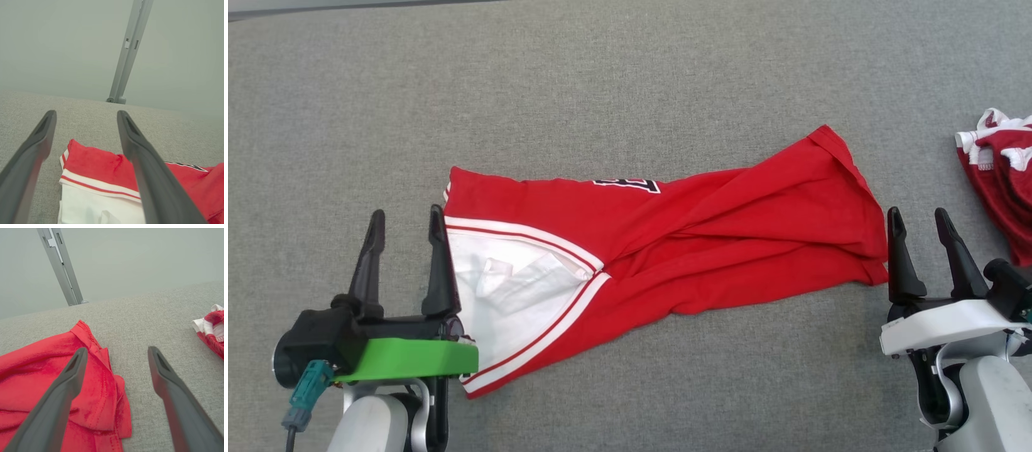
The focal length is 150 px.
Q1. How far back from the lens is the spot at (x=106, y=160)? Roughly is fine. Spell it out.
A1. Twenty-one centimetres.

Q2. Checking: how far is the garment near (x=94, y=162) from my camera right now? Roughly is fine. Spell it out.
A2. Twenty centimetres.

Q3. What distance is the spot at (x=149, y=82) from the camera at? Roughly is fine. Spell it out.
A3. Seventy-four centimetres.

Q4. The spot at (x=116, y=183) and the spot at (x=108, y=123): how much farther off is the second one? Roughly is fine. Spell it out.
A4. Twelve centimetres.

